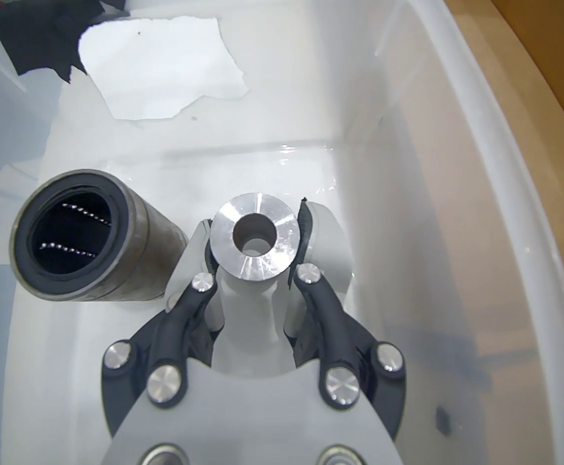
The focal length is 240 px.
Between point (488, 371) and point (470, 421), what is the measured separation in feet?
0.064

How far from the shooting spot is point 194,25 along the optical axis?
0.088 m

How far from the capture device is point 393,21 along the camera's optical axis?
89 millimetres

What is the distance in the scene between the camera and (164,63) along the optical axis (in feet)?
0.335

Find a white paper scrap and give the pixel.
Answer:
(163, 67)

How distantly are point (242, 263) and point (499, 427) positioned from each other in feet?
0.302

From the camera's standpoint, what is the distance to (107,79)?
104mm

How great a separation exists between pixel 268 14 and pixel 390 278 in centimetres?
12.6

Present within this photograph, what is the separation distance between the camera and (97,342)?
0.134m

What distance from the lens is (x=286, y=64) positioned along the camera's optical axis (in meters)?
0.112

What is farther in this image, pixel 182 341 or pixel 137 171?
pixel 137 171

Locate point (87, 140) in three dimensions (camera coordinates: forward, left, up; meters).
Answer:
(0.142, 0.131, 0.061)

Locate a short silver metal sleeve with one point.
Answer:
[273, 247]

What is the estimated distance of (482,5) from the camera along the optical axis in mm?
223

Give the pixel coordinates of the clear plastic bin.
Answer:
[457,116]

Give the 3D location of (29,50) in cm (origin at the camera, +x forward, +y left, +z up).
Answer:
(8.4, 11.3, 8.1)

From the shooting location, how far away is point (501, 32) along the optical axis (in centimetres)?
21.3

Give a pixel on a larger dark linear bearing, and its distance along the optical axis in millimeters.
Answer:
(89, 247), 111 millimeters

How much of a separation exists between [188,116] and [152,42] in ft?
0.148

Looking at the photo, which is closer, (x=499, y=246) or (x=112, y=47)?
(x=499, y=246)
